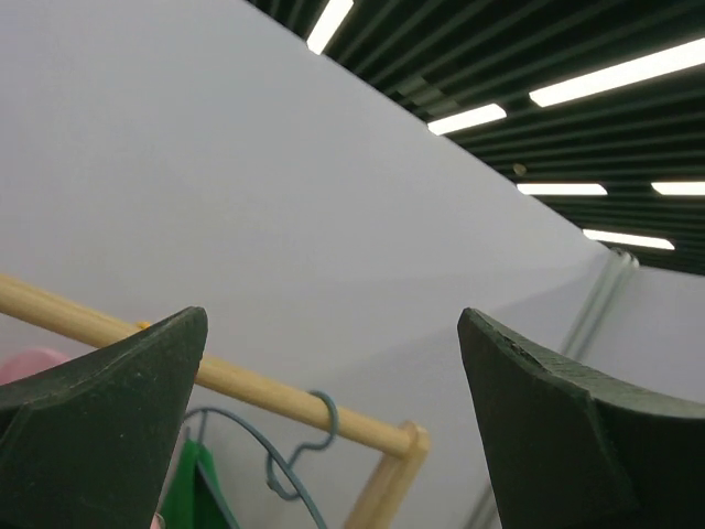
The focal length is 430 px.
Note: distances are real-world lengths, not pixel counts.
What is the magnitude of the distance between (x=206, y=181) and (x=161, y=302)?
0.167m

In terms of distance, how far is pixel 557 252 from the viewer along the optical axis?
27.35 inches

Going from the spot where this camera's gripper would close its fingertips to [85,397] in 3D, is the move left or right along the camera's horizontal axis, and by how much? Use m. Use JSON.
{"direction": "left", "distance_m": 0.044}

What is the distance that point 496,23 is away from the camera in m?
2.126

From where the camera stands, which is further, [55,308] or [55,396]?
[55,308]

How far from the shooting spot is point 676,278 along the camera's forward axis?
2.175 ft

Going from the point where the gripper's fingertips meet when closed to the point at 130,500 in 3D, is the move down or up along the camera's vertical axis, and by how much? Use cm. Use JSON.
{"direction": "down", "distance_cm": 3.6}

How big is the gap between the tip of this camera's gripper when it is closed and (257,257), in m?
0.444

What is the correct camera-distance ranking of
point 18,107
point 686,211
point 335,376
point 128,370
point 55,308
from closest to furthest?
point 128,370 < point 55,308 < point 18,107 < point 335,376 < point 686,211

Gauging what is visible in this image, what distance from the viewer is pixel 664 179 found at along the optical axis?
7.960ft

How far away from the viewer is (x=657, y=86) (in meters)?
2.014

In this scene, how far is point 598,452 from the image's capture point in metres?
0.067

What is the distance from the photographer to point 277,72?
1.787 ft

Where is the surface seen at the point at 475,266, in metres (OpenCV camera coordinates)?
(0.195, 0.007, 0.662)

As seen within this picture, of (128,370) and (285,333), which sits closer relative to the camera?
(128,370)

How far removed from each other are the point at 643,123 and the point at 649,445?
2561 mm

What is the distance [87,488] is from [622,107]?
2.590 metres

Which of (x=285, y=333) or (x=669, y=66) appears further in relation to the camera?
(x=669, y=66)

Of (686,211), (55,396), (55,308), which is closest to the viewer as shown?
(55,396)

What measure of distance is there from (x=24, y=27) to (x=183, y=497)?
561mm

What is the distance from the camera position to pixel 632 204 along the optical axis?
9.179 ft

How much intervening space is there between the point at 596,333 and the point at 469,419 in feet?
0.866

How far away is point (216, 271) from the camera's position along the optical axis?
565 mm

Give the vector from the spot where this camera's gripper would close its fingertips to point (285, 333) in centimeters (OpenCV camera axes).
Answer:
(-8.3, 8.1, 45.4)

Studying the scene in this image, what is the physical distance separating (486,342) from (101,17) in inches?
22.68

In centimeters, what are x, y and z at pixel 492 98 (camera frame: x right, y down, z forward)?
(89.9, -102.0, 266.8)

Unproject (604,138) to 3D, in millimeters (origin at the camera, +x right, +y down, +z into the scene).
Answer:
(1427, -690, 2375)
